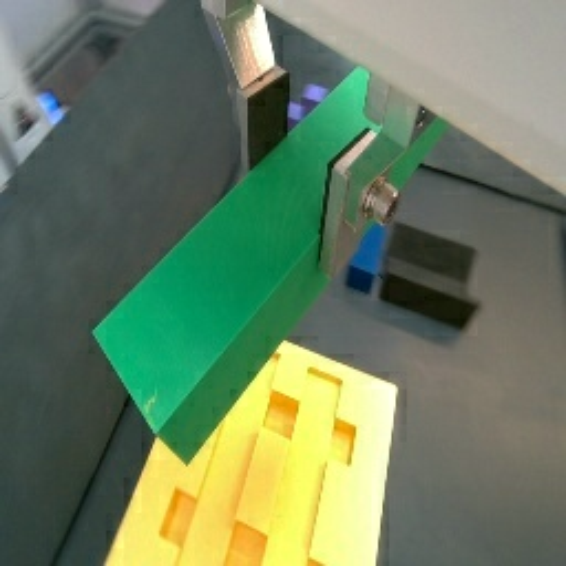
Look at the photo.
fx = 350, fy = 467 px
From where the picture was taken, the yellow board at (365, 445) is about 35.3 centimetres away.
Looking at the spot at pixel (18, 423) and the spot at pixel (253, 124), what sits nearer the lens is the spot at pixel (253, 124).
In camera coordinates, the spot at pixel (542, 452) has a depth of 40.2 centimetres.
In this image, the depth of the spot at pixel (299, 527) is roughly 32.9 centimetres.
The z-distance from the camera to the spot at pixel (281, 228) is 14.0 centimetres.
